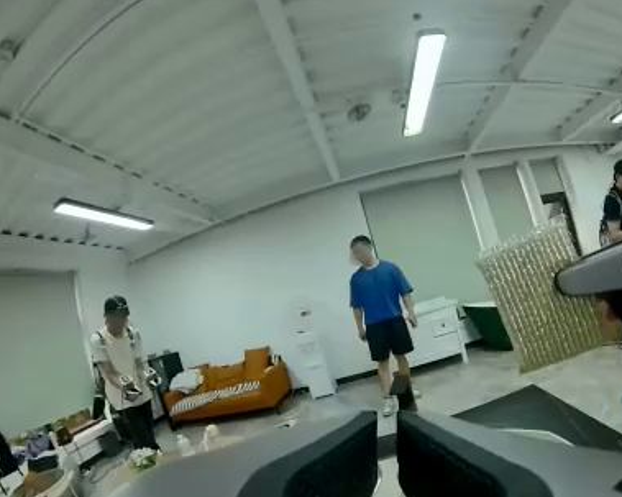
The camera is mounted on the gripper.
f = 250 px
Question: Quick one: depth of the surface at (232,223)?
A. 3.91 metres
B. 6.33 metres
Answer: A

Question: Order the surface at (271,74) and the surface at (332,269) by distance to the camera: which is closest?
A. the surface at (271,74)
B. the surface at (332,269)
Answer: A

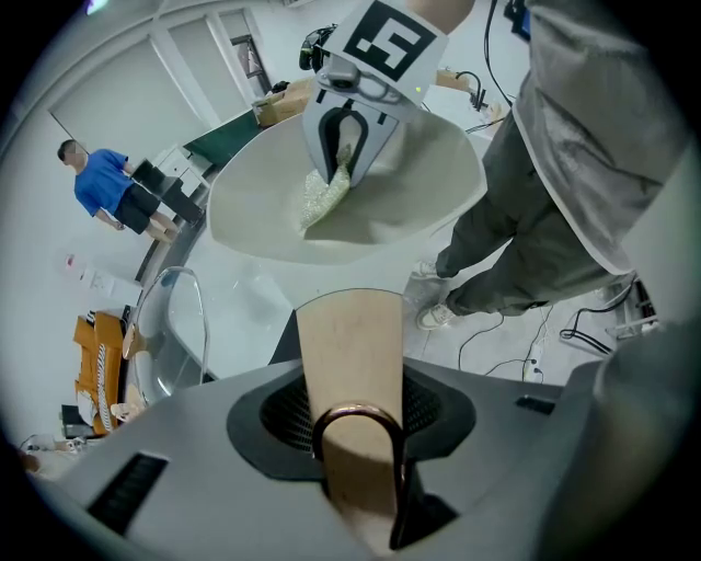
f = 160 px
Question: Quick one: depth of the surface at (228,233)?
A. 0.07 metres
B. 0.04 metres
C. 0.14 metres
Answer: C

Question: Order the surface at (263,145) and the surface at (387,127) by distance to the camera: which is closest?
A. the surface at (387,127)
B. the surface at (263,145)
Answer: A

